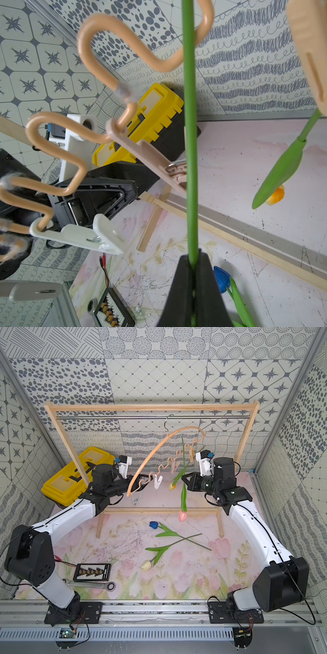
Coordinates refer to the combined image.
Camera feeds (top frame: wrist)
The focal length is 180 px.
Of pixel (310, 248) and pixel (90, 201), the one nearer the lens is pixel (90, 201).
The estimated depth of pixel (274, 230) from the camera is 334 millimetres.
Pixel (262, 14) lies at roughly 299 millimetres from the camera.
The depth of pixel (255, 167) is 423 millimetres.
